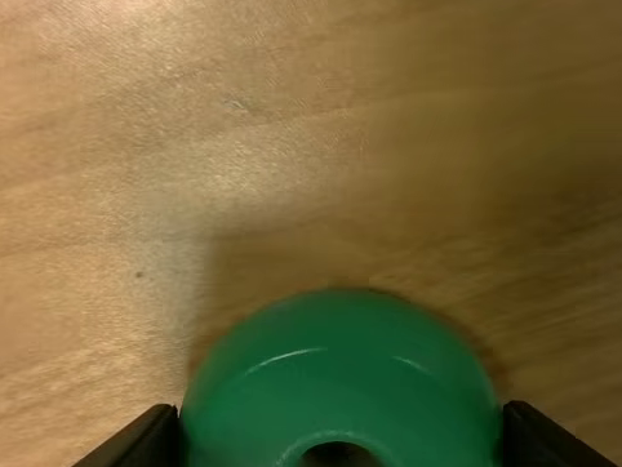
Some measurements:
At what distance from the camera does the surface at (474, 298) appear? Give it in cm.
About 9.3 centimeters.
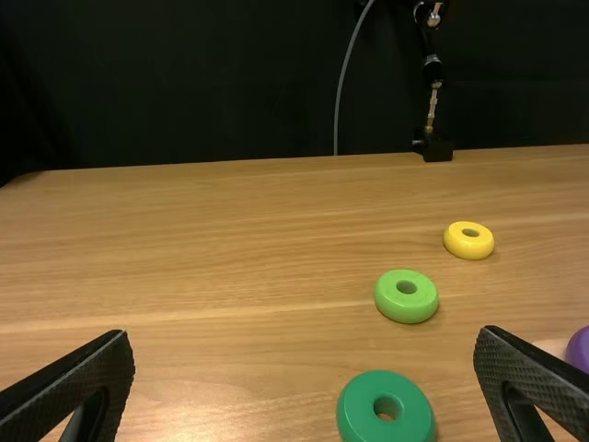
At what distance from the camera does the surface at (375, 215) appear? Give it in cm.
About 43.9 centimeters.
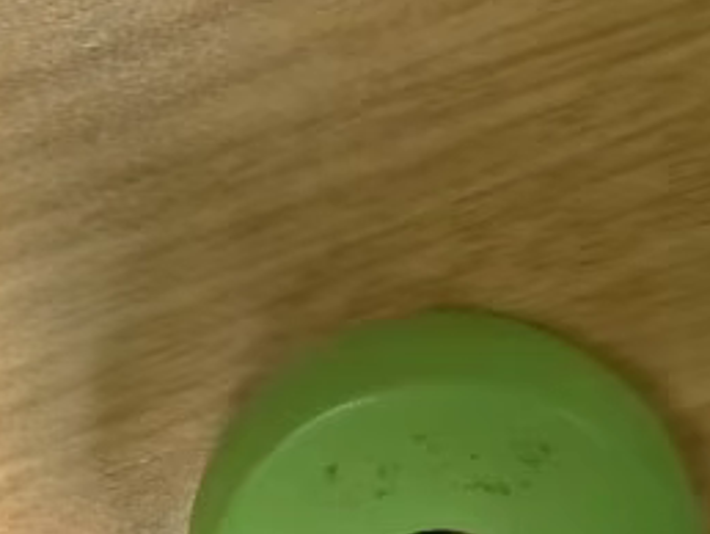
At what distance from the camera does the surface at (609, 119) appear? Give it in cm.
About 11.2 centimeters.
